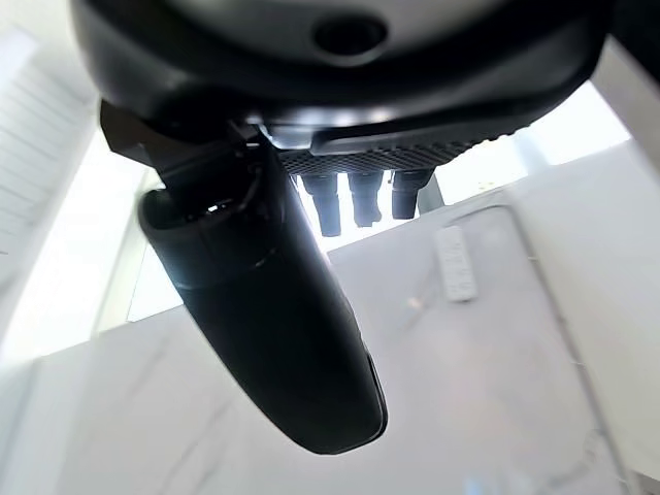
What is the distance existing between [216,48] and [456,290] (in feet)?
2.563

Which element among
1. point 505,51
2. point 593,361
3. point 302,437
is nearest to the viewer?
point 505,51

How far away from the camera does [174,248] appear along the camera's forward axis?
0.061 m

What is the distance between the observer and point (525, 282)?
0.698m

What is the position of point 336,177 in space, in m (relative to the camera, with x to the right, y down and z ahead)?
(0.004, -0.035, 0.134)

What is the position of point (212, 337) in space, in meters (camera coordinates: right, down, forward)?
(-0.027, 0.018, 0.072)

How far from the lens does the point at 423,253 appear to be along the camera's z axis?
2.779 feet

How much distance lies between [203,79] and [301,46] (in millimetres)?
15

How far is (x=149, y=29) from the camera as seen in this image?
42 mm

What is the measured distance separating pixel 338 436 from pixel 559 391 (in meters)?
0.717

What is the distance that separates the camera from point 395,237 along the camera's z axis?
913mm

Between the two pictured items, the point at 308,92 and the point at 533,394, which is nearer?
the point at 308,92

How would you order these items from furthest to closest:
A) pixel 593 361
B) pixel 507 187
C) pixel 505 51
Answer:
pixel 507 187, pixel 593 361, pixel 505 51

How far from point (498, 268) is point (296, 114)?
796mm

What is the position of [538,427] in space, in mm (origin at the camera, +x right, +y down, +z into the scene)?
(410, 328, 605)

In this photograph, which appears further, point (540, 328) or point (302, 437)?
point (540, 328)

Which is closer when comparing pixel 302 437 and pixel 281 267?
pixel 281 267

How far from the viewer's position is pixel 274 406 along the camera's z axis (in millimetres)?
81

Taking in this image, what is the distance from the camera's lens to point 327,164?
82mm

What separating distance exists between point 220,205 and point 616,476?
0.800m

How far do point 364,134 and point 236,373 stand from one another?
0.062 meters

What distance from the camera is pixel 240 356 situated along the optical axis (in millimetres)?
74

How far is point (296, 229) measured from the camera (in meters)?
0.068
